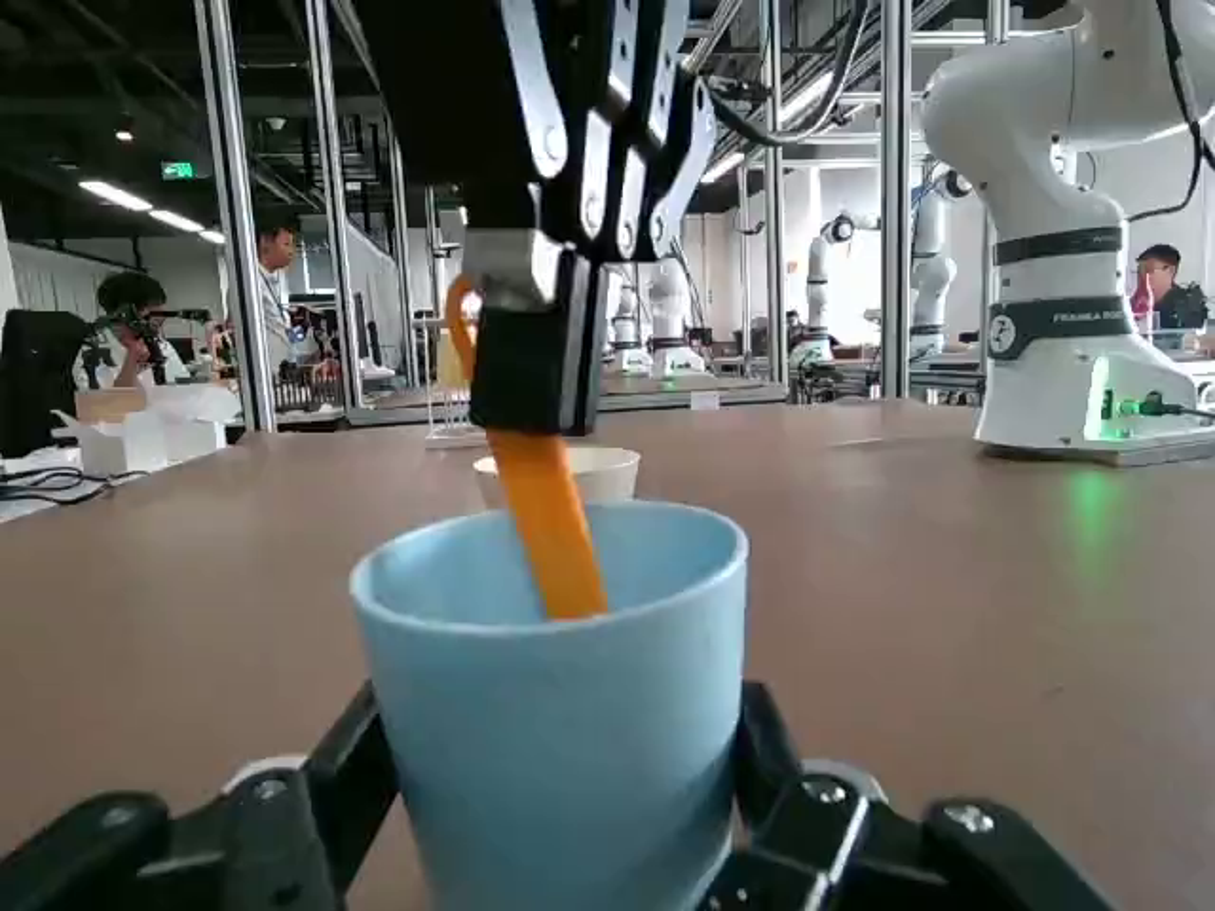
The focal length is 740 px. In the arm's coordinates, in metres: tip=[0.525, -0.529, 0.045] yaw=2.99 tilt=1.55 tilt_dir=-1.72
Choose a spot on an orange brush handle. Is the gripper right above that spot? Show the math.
Orange brush handle: pixel (547, 515)
Spot straight below the gripper: (571, 704)
Offset right in the image ≈ -0.001 m
Offset up in the image ≈ -0.004 m
Image right, in the arm's axes = (cos(yaw), sin(yaw)) = (cos(2.99), sin(2.99)) = (-0.989, 0.151)
Image up, in the arm's axes = (-sin(yaw), cos(yaw)) = (-0.151, -0.989)
Move = offset right × image right + offset up × image up = -0.001 × (-0.989, 0.151) + (-0.004) × (-0.151, -0.989) = (0.002, 0.004) m
Goal = tip + move = (0.525, -0.529) + (0.002, 0.004) = (0.527, -0.525) m
Distance to move = √(0.002² + 0.004²) = 0.004 m
Lined up (within 0.02 m)? 0.004 < 0.02, so yes
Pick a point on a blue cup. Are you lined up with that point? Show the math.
Blue cup: pixel (562, 714)
Spot straight below the gripper: (571, 704)
Offset right in the image ≈ 0.004 m
Offset up in the image ≈ -0.053 m
Image right, in the arm's axes = (cos(yaw), sin(yaw)) = (cos(2.99), sin(2.99)) = (-0.989, 0.151)
Image up, in the arm's axes = (-sin(yaw), cos(yaw)) = (-0.151, -0.989)
Move = offset right × image right + offset up × image up = 0.004 × (-0.989, 0.151) + (-0.053) × (-0.151, -0.989) = (0.004, 0.053) m
Goal = tip + move = (0.525, -0.529) + (0.004, 0.053) = (0.529, -0.476) m
Distance to move = √(0.004² + 0.053²) = 0.053 m
Lined up (within 0.02 m)? 0.053 ≥ 0.02, so no
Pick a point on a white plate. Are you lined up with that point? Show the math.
White plate: pixel (597, 473)
Spot straight below the gripper: (571, 704)
Offset right in the image ≈ -0.008 m (measured in the arm's xy plane; from this camera angle, the point appears right of the landing spot)
Offset up in the image ≈ 0.333 m
Image right, in the arm's axes = (cos(yaw), sin(yaw)) = (cos(2.99), sin(2.99)) = (-0.989, 0.151)
Image up, in the arm's axes = (-sin(yaw), cos(yaw)) = (-0.151, -0.989)
Move = offset right × image right + offset up × image up = -0.008 × (-0.989, 0.151) + 0.333 × (-0.151, -0.989) = (-0.042, -0.331) m
Goal = tip + move = (0.525, -0.529) + (-0.042, -0.331) = (0.483, -0.860) m
Distance to move = √((-0.042)² + (-0.331)²) = 0.334 m
Lined up (within 0.02 m)? 0.334 ≥ 0.02, so no
